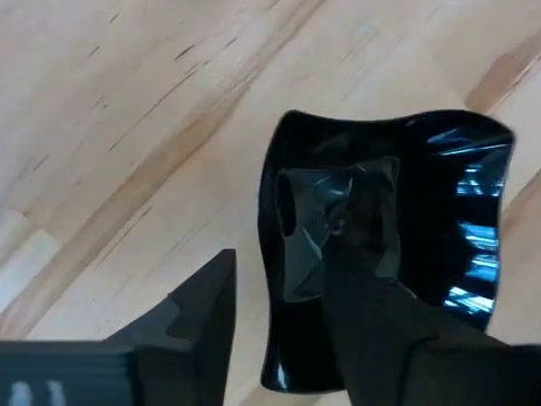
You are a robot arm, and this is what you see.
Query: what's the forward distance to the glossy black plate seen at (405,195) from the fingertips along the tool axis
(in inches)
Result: about 0.8 inches
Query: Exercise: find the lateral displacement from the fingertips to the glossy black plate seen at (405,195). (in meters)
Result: 0.041 meters to the right
